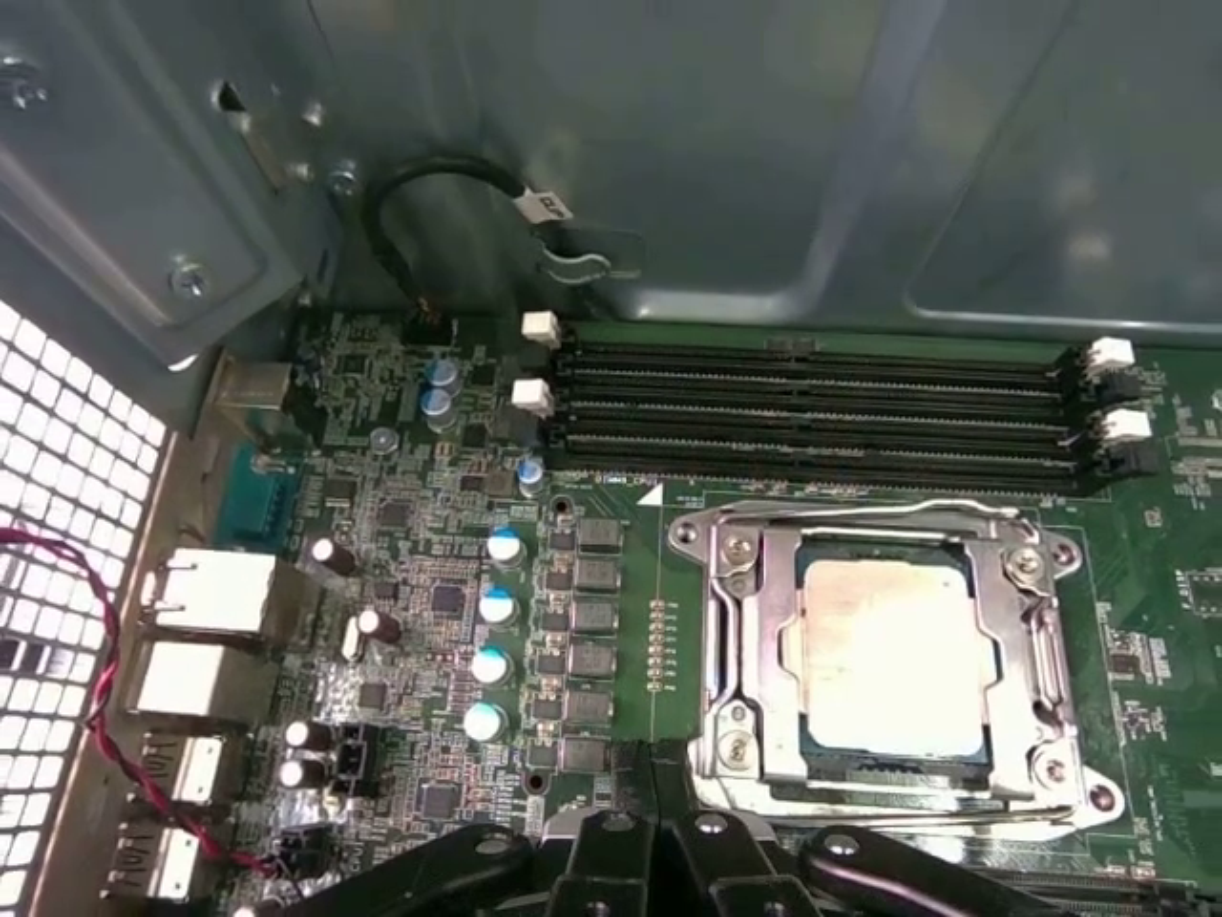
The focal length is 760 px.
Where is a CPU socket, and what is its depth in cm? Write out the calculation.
Pixel: (888, 660)
Edge pixels: (706, 674), (1066, 668)
Apparent span = sqrt((1066 - 706)**2 + (674 - 668)**2) = 360 px
True span ~ 8.4 cm
Depth = focal length * true span / apparent span = 760 * 8.4 / 360 = 17.7 cm
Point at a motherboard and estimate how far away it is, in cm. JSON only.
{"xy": [442, 572], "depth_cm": 19.1}
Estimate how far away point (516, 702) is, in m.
0.179
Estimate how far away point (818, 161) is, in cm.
16.3
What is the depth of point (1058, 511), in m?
0.195
